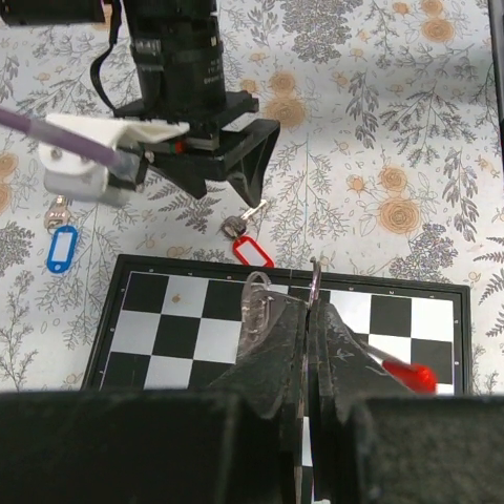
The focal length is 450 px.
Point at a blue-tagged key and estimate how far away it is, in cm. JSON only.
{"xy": [60, 256], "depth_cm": 42.7}
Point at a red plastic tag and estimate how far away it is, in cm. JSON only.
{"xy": [248, 251], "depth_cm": 43.2}
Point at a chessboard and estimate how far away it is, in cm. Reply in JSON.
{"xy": [165, 347], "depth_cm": 37.7}
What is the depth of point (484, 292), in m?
0.418
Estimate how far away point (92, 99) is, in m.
0.502
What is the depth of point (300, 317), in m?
0.124
